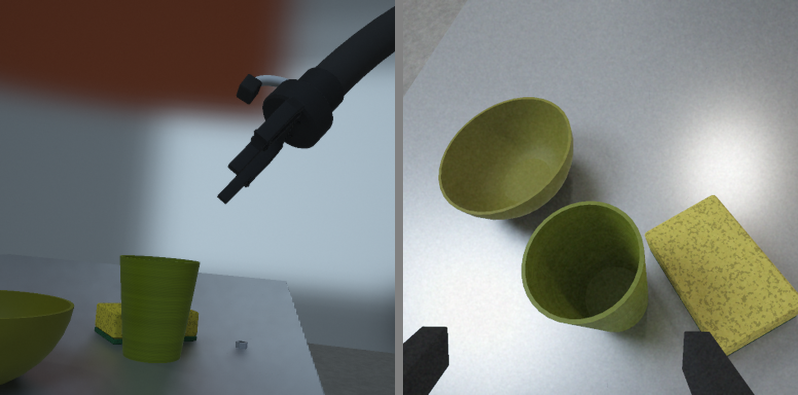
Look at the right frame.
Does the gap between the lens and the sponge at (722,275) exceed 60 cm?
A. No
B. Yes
A
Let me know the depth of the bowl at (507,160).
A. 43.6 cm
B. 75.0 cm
A
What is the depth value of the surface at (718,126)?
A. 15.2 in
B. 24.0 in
A
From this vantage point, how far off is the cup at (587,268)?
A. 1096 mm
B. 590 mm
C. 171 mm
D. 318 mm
D
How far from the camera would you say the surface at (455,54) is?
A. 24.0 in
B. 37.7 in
A
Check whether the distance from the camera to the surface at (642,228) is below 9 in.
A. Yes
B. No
B
